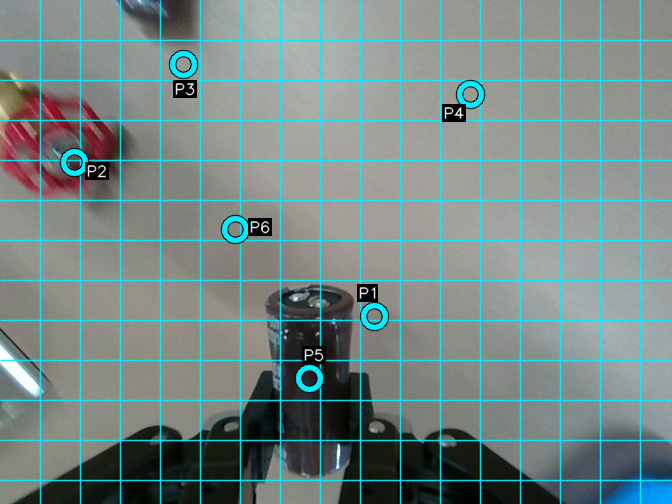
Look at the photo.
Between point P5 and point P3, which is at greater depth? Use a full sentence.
In this photo, of point P5 and point P3, the more distant one is point P3.

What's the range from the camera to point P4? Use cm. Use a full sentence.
Point P4 has a depth from the camera of 20.6 cm.

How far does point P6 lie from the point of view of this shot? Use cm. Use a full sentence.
From the lens, point P6 is about 23.0 cm away.

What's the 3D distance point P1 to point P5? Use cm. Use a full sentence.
The vector from point P1 to point P5 has a length of 10.6 cm.

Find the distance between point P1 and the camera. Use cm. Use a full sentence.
The camera sees point P1 at a depth of 23.4 cm.

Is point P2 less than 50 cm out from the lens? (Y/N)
Y

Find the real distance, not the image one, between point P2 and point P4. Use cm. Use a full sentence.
Measured in 3D, the distance from point P2 to point P4 is 20.1 cm.

